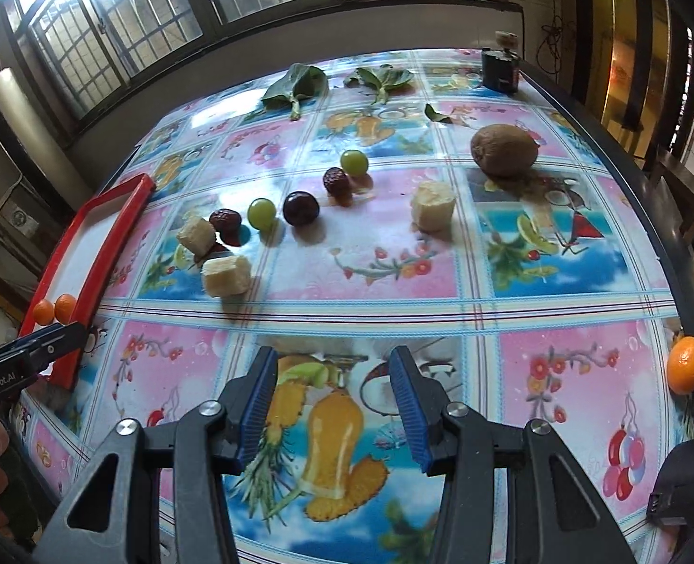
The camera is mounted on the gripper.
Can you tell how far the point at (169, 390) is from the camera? About 16.4 centimetres from the camera.
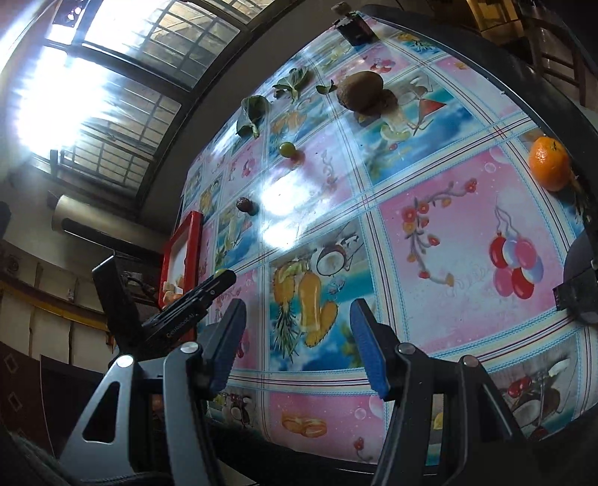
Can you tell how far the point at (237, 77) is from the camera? About 103.0 centimetres from the camera.
